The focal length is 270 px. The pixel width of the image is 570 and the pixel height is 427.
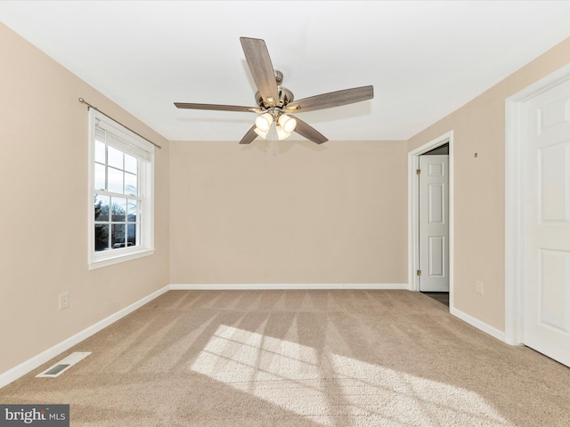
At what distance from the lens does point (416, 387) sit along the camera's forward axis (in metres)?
1.75

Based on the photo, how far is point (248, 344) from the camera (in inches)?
93.2

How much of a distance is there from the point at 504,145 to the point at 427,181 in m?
1.74

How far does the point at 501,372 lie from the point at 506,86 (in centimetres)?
234

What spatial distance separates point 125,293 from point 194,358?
4.90 feet

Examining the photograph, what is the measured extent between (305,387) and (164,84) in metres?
2.75

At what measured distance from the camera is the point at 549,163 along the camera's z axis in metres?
2.14

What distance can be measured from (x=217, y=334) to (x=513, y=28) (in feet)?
10.8

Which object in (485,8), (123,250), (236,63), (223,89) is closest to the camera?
(485,8)

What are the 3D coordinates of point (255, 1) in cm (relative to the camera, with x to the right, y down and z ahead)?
(-17, -123, 156)

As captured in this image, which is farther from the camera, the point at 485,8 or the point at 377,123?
the point at 377,123

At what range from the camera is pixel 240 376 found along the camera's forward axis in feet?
6.16

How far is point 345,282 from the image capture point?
4.25 m

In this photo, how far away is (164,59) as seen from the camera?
2107mm

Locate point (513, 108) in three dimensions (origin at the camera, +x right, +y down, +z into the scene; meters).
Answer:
(1.99, -0.92, 2.35)

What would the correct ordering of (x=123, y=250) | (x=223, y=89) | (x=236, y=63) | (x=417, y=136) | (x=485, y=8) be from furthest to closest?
(x=417, y=136)
(x=123, y=250)
(x=223, y=89)
(x=236, y=63)
(x=485, y=8)

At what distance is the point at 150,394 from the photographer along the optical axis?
168 centimetres

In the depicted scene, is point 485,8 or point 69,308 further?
point 69,308

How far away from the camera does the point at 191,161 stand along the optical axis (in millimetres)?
4293

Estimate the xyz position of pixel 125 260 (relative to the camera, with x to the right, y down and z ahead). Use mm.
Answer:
(-1824, 534, 3072)

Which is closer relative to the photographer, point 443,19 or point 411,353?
point 443,19

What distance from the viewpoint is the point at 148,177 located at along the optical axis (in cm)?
372

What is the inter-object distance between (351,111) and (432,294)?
2.91 meters
